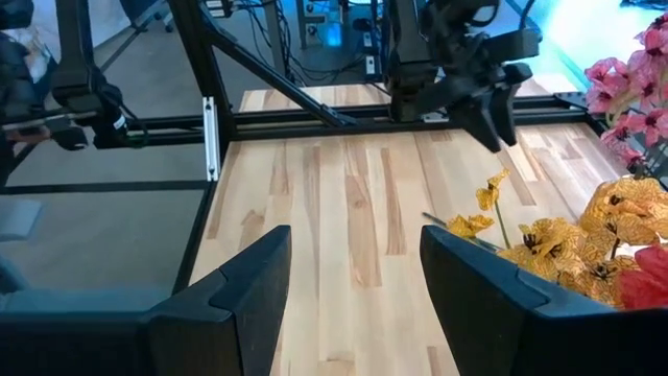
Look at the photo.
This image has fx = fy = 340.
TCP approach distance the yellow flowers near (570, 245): 58 mm
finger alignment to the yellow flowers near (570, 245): right 114 mm, then down 36 mm
